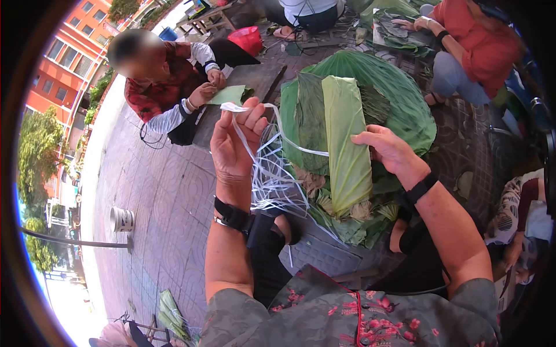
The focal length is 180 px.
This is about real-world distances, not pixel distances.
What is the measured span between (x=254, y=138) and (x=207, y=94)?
481 mm

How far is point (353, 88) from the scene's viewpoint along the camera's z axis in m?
0.336

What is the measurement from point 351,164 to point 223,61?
0.866 metres

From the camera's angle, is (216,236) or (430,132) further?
(430,132)

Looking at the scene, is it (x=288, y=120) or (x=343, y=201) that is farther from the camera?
(x=288, y=120)

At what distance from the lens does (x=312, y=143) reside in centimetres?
44.0

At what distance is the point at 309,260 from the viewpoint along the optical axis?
77.1 centimetres

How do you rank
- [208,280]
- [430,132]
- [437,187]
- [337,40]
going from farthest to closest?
[337,40], [430,132], [208,280], [437,187]

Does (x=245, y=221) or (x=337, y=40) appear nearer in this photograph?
(x=245, y=221)

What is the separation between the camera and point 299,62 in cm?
102.9

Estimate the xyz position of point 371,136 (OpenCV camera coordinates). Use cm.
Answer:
(15.7, -7.2, 29.8)

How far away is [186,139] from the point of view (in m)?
0.703

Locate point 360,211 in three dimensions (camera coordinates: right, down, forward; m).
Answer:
(0.140, 0.070, 0.318)

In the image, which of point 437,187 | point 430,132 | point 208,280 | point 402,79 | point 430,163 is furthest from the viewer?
point 430,163

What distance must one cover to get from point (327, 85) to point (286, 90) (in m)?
0.166

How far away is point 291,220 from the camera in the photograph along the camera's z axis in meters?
0.823

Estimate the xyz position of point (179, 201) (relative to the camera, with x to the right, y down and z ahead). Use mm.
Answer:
(-778, 194, 1110)

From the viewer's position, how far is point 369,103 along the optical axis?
1.260 ft

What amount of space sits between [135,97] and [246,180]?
72.7cm

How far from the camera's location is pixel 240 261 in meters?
0.290

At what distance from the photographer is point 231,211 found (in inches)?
11.40

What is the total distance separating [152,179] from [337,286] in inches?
67.48

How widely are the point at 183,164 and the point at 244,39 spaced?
1063 mm
